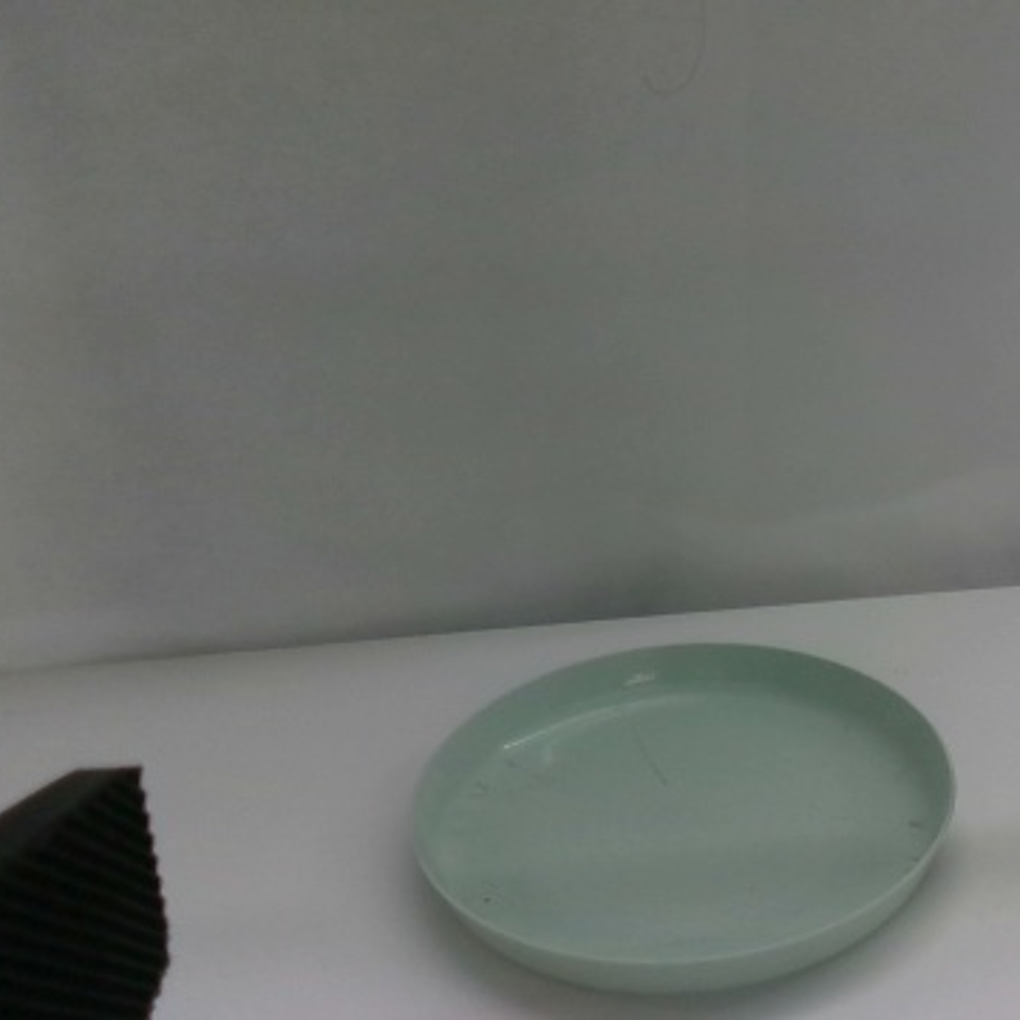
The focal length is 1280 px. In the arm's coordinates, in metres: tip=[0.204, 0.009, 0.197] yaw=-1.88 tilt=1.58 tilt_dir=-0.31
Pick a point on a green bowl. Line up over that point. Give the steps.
Green bowl: at (684, 808)
Spot straight below the gripper: below the picture
Error right in the picture: about -0.005 m
Error up in the picture: about 0.289 m
Picture right, in the arm's axes = (cos(yaw), sin(yaw)) = (cos(-1.88), sin(-1.88)) = (-0.304, -0.953)
Picture up, in the arm's axes = (-sin(yaw), cos(yaw)) = (0.953, -0.304)
Move = error right * picture right + error up * picture up = -0.005 * (-0.304, -0.953) + 0.289 * (0.953, -0.304) = (0.277, -0.083) m
Target = tip + move = (0.204, 0.009) + (0.277, -0.083) = (0.481, -0.074) m
Distance to move = sqrt(0.277^2 + (-0.083)^2) = 0.289 m
Already lined up (within 0.02 m)? 0.289 >= 0.02, so no
